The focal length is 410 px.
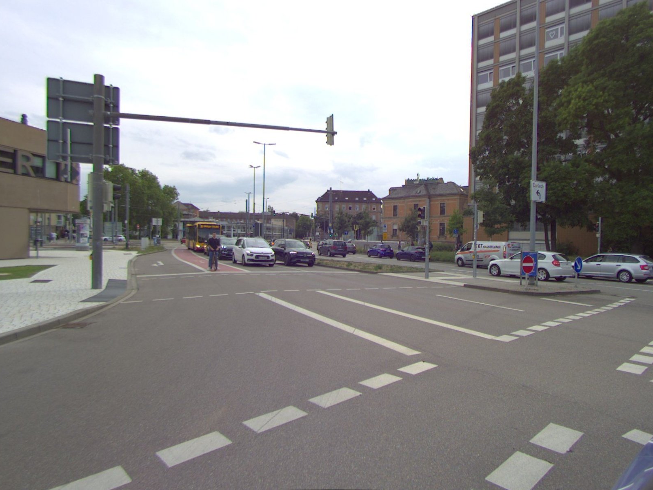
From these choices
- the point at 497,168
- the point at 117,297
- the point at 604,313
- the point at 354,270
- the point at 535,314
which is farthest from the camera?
the point at 497,168

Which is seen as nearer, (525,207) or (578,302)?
(578,302)

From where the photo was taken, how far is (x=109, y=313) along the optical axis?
836 centimetres

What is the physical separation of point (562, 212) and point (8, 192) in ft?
123

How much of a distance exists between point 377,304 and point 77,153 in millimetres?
9976

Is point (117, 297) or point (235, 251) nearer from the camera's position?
point (117, 297)

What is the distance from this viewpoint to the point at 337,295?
11.0m

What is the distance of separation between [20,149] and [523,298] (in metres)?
26.9

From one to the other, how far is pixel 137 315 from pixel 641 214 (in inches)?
1313

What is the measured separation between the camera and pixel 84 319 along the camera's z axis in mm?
7807

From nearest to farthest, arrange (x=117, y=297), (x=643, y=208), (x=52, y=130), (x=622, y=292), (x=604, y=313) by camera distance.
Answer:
(x=604, y=313) < (x=117, y=297) < (x=52, y=130) < (x=622, y=292) < (x=643, y=208)

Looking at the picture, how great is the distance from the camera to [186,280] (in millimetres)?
14657

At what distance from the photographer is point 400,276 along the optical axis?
18408mm

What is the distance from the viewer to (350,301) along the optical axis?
32.4 ft

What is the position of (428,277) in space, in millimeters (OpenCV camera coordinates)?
(4572, 1391, 18009)

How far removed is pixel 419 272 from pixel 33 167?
2624 centimetres

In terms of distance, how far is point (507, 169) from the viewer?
1328 inches

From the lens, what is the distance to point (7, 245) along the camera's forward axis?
903 inches

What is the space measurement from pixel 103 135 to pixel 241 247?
1248 cm

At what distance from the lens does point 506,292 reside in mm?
13122

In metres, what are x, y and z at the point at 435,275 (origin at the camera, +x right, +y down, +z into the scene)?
(5.16, 1.39, 19.07)

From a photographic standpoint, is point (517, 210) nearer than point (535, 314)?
No

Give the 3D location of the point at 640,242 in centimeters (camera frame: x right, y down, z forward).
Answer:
(2602, -19, 3289)
